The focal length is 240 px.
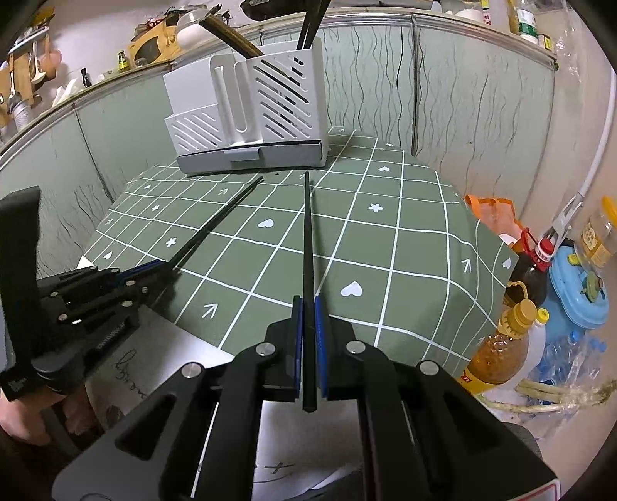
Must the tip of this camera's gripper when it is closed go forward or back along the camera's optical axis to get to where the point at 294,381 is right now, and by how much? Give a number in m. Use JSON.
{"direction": "back", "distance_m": 0.063}

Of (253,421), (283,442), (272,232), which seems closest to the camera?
(253,421)

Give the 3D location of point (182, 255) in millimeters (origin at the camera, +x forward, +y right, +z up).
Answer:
(209, -120, -9)

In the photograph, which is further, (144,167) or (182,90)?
(144,167)

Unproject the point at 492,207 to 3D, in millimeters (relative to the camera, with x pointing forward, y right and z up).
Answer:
(501, 516, 108)

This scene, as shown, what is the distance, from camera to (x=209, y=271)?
195 millimetres

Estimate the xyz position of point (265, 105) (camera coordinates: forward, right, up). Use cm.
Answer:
(26.1, -5.1, 17.9)

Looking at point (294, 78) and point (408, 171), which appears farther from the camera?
point (408, 171)

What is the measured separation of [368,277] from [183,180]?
335mm

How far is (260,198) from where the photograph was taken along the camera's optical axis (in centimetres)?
26.7

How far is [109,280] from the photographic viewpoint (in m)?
0.140

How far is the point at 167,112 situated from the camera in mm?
736

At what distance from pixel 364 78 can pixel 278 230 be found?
22.37 inches

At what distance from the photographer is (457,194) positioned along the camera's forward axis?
230 mm

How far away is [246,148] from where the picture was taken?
0.296 m

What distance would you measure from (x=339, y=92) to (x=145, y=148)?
0.729 meters

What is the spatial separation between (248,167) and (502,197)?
746mm

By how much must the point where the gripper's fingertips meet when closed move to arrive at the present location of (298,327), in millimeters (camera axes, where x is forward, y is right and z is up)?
(-35, -4, 3)

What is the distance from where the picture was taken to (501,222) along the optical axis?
48.8 cm

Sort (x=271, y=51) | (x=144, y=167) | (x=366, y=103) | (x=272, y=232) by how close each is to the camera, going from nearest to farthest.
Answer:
(x=272, y=232) → (x=271, y=51) → (x=366, y=103) → (x=144, y=167)

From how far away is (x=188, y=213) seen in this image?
10.41 inches

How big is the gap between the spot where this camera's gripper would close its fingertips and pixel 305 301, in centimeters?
0.9

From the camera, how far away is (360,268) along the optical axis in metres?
0.180

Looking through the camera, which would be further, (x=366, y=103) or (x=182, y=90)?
(x=366, y=103)

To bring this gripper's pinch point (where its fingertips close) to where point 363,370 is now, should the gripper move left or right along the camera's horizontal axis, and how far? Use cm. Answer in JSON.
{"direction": "right", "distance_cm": 1.8}

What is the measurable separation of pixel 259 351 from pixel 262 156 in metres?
0.277

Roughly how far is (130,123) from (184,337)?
2.880 ft
